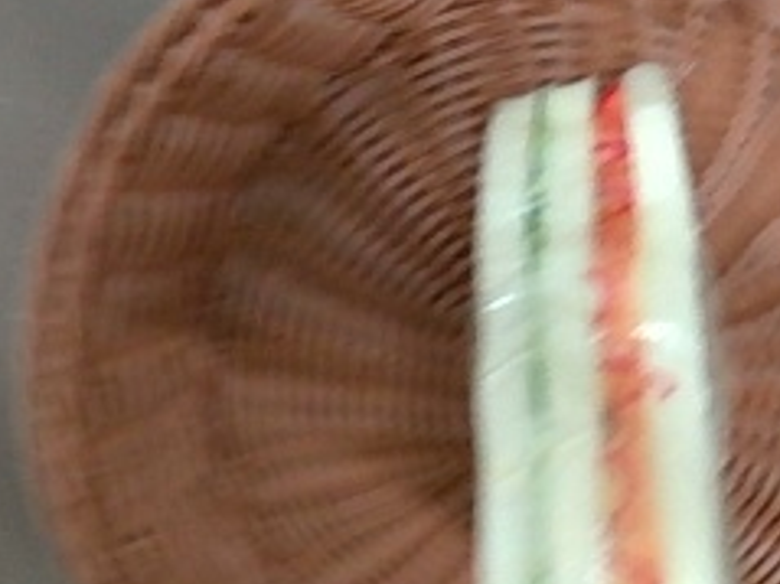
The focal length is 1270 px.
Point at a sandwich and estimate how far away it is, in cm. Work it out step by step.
Position in the image: (595, 422)
Endpoints: (475, 416), (716, 412)
Apparent size = sqrt((716 - 475)^2 + (416 - 412)^2) = 241 px
Real size ≈ 5.2 cm
Depth = focal length * real size / apparent size = 1270 * 5.2 / 241 = 27.4 cm
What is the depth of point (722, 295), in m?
0.346
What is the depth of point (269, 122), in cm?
33.9
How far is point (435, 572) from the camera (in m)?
0.378
